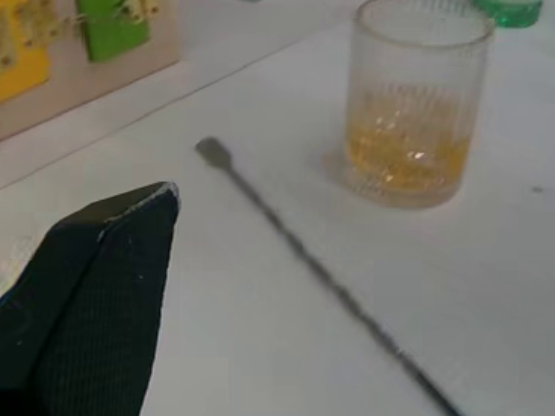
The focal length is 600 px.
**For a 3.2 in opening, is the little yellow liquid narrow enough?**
yes

